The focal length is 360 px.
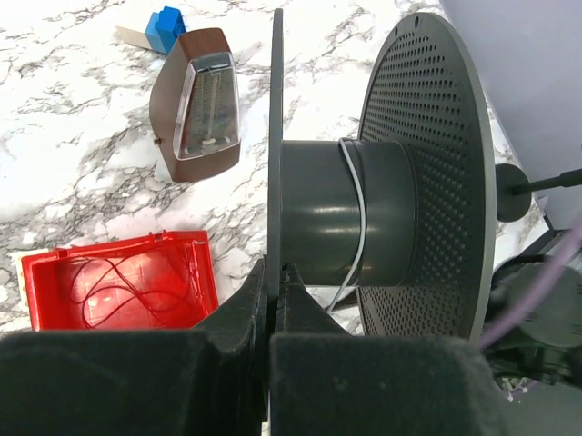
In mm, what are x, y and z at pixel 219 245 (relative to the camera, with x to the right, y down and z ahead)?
(-98, 31, 473)

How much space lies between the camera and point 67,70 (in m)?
0.432

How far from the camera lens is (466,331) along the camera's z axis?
112 millimetres

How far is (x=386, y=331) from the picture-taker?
0.595 feet

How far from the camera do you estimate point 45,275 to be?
364mm

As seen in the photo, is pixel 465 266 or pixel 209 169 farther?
pixel 209 169

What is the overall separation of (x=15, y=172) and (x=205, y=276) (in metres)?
0.245

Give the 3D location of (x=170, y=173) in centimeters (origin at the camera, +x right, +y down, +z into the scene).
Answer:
(-15.6, -6.2, 45.0)

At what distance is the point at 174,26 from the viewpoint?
0.420 m

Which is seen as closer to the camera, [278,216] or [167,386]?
[167,386]

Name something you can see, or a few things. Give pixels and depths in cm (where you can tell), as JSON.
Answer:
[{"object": "blue block", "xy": [164, 27], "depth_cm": 41.8}, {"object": "white wire", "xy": [362, 210]}, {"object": "brown box", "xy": [195, 104], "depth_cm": 32.5}]

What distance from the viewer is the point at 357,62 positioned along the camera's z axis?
1.907 ft

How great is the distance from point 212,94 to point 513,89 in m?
0.612

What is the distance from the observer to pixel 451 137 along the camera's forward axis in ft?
0.420

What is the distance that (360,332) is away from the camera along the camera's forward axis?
0.530 metres

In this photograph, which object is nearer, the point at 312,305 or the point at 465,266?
the point at 312,305

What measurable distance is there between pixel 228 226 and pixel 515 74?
1.955 feet

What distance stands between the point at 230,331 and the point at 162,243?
14.17 inches
